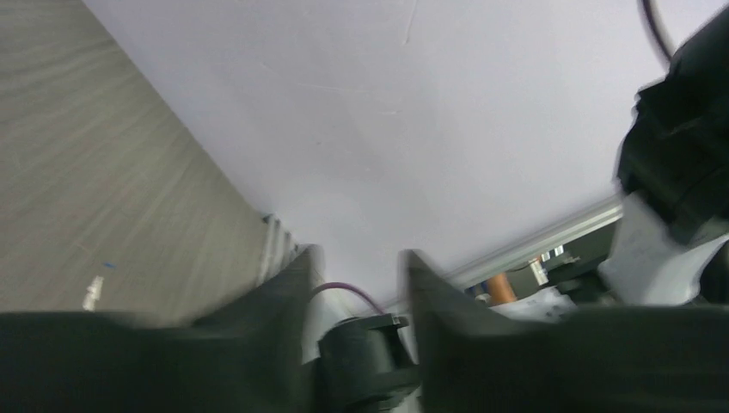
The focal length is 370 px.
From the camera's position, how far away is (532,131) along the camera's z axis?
58.1cm

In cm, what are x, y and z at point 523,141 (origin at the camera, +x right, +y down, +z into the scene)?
(25.4, -10.7, 58.9)

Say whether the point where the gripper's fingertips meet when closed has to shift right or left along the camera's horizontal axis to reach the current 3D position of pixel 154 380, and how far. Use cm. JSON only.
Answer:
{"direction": "left", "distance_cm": 2.0}

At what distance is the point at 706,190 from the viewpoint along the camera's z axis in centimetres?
19.3

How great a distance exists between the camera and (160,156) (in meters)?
0.40

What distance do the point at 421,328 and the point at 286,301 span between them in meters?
0.03

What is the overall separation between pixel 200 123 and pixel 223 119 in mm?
29

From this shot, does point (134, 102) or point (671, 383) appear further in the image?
point (134, 102)

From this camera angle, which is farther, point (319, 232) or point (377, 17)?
point (319, 232)

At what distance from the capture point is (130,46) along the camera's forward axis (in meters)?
0.43

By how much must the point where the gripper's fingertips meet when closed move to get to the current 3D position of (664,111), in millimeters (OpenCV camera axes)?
(159, -69, 43)

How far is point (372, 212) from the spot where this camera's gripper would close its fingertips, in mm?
476

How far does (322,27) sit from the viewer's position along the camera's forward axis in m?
0.47

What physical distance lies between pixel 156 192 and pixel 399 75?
0.34 m

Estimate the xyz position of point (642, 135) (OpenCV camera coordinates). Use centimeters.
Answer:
(16.5, -4.4, 21.8)

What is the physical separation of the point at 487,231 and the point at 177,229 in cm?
51.3

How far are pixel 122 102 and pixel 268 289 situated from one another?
38.5 cm

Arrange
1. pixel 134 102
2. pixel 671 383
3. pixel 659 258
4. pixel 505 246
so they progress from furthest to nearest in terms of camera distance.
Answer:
1. pixel 505 246
2. pixel 134 102
3. pixel 659 258
4. pixel 671 383

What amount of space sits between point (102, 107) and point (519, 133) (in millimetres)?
544

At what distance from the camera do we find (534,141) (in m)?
0.59

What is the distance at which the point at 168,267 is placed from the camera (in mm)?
333

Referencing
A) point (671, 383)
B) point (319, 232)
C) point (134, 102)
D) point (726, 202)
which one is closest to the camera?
point (671, 383)

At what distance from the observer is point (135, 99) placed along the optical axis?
0.40 metres

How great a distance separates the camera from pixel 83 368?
0.101ft

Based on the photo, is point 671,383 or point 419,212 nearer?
point 671,383

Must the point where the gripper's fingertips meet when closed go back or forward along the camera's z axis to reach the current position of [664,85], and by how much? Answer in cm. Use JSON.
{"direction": "forward", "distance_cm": 3.9}

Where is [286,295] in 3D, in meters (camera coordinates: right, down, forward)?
(-0.019, 0.021, 0.091)
